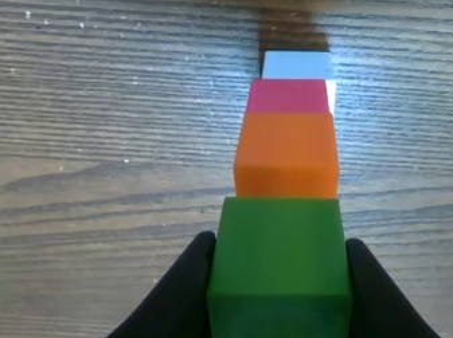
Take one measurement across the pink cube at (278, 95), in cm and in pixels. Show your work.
True size ≈ 2.4 cm
Endpoints: (249, 95), (327, 95)
Size in the image = 327 - 249 = 78 px
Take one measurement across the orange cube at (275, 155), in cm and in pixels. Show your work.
True size ≈ 2.5 cm
Endpoints: (237, 155), (336, 155)
Size in the image = 336 - 237 = 99 px
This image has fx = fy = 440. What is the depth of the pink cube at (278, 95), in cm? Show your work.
Depth = focal length · true size / size in the image = 440 · 2.4 / 78 = 13.5 cm
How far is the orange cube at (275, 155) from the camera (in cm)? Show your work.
Depth = focal length · true size / size in the image = 440 · 2.5 / 99 = 11.1 cm
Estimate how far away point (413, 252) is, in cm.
23.0
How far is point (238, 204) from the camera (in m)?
0.098
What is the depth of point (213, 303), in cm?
8.1
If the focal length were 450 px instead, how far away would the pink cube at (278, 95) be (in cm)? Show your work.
Depth = focal length · true size / size in the image = 450 · 2.4 / 78 = 13.8 cm
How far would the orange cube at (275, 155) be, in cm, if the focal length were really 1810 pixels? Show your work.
Depth = focal length · true size / size in the image = 1810 · 2.5 / 99 = 45.7 cm
